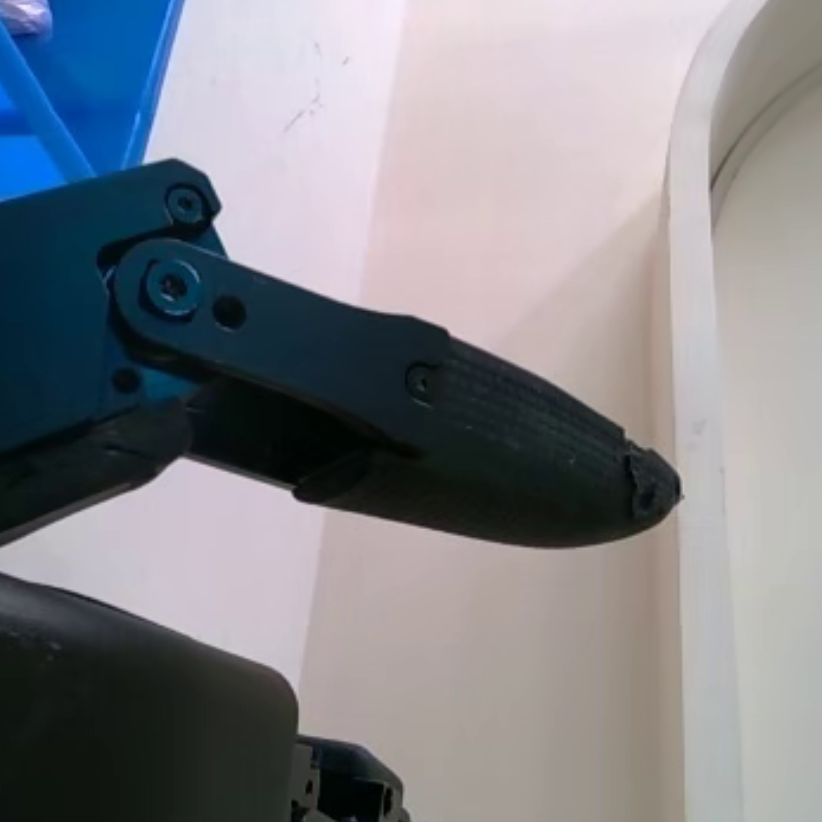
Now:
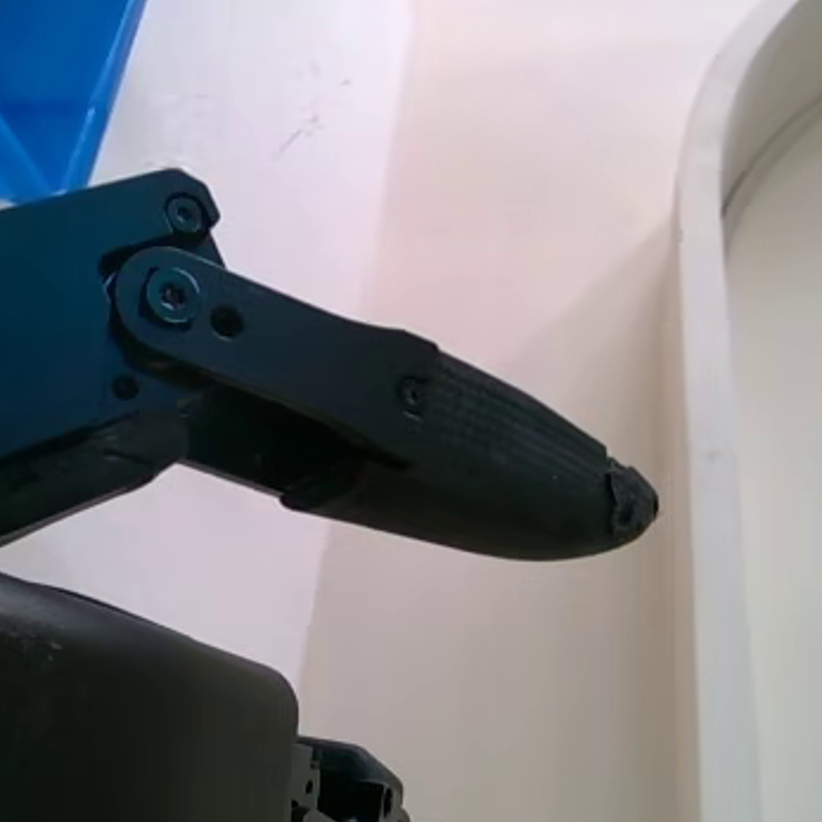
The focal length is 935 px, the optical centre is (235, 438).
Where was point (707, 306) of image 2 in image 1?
[697, 283]
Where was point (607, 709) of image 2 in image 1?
[600, 669]
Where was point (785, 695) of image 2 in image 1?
[767, 654]
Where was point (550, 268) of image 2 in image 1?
[543, 244]
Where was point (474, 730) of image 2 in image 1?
[474, 691]
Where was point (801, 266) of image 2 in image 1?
[786, 241]
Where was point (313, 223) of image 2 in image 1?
[315, 202]
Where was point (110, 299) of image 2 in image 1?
moved
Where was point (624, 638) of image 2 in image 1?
[615, 601]
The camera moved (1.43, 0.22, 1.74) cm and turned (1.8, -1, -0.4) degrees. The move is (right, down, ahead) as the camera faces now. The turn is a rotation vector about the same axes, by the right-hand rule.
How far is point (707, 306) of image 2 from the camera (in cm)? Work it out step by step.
Same point in image 1: (697, 283)
Lens distortion: small
With the camera's turn undone = (697, 283) rotated by (-1.8, 1, 0.4) degrees = (716, 315)
Disparity in x = 716 − 707 = 9 px, too small to triangulate
Estimated depth ≈ 52.3 cm
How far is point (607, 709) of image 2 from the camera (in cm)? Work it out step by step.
Same point in image 1: (600, 669)
Lens distortion: small
With the camera's turn undone = (600, 669) rotated by (-1.8, 1, 0.4) degrees = (620, 705)
Disparity in x = 620 − 607 = 13 px
Pixels from centre = 620 − 235 = 385 px
Depth = (focal length × move right − pixels from centre × move ahead) ÷ disparity = (935 × 1.43 − 385 × 1.74) ÷ 13 = (1337.05 − 669.9) ÷ 13 = 667.15 ÷ 13 = 51.3 cm
